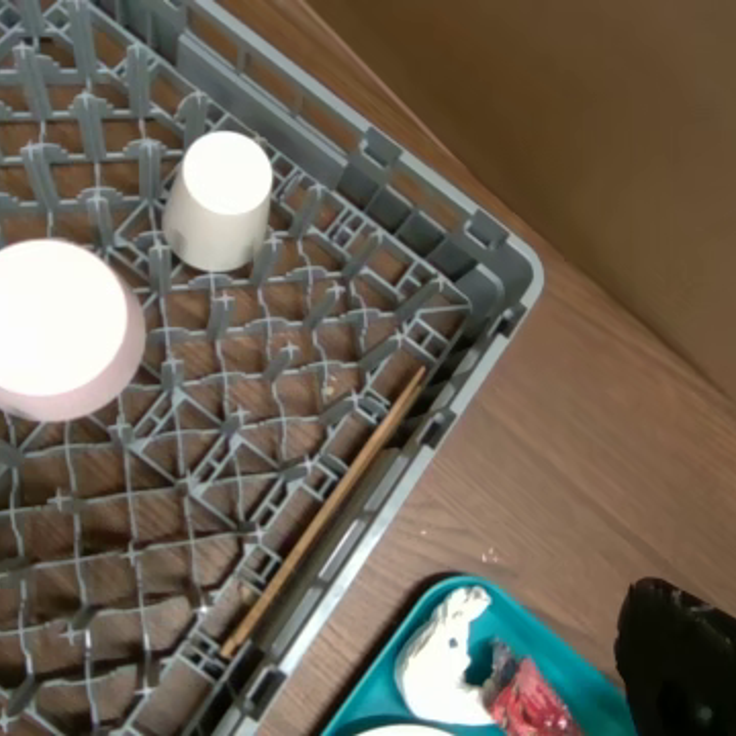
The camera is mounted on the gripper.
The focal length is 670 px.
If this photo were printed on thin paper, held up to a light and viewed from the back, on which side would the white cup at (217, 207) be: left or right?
Right.
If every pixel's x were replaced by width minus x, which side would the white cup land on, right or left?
Right.
